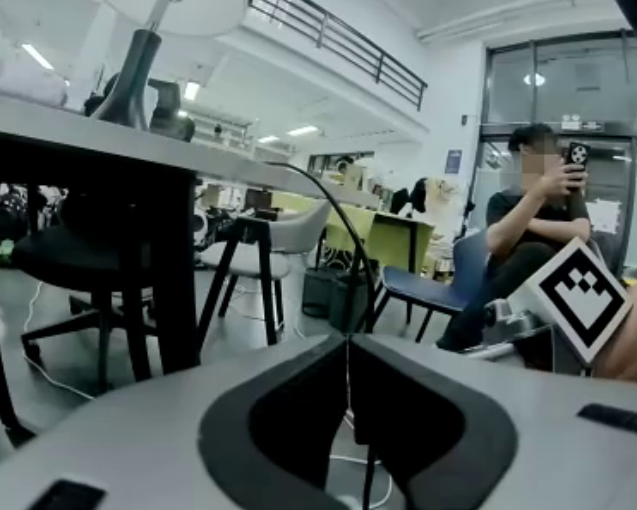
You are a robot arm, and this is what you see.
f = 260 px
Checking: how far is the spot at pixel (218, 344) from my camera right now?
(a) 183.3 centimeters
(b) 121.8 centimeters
b
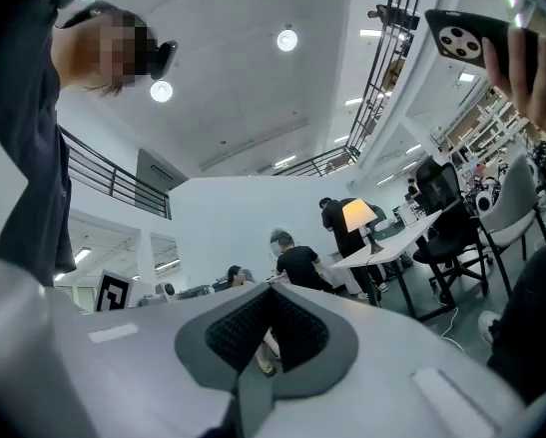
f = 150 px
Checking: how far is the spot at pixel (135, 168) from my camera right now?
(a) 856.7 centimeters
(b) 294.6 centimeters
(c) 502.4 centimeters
b
